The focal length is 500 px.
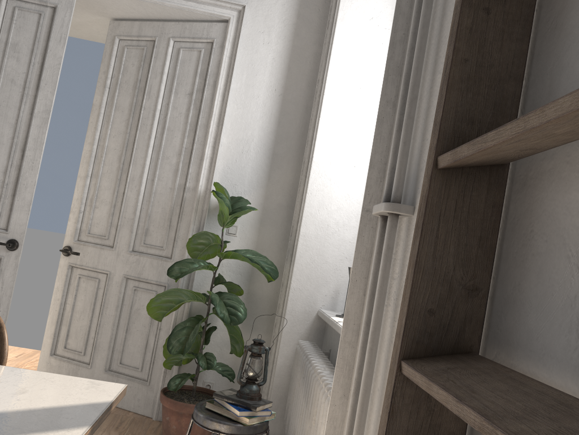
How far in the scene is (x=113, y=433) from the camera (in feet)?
9.93

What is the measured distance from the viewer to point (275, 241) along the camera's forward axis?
3.51m

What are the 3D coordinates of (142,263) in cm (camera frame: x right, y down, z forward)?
(-104, 30, 356)

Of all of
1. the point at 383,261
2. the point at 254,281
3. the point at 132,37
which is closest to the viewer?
the point at 383,261

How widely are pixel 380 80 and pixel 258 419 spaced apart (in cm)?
222

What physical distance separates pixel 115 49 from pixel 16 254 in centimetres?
170

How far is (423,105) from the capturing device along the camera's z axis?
1.07 m

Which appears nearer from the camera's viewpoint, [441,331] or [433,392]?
[433,392]

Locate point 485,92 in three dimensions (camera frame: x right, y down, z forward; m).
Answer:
(0.25, -0.16, 0.64)

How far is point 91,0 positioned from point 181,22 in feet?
2.19

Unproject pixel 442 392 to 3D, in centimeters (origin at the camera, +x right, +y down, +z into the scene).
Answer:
(15, 17, 49)

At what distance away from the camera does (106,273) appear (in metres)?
3.65

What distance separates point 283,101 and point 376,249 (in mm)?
2662

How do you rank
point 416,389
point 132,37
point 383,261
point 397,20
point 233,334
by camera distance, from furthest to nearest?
point 132,37 > point 233,334 > point 397,20 > point 383,261 > point 416,389

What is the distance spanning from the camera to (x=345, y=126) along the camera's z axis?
3.23m

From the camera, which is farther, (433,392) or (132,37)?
(132,37)

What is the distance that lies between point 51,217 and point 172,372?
4301 cm

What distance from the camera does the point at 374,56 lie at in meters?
3.28

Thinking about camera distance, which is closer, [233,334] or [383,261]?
[383,261]

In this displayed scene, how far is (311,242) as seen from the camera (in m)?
3.17

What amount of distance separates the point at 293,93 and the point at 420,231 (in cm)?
311

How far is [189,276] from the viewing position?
11.3 ft

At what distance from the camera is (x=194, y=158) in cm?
353
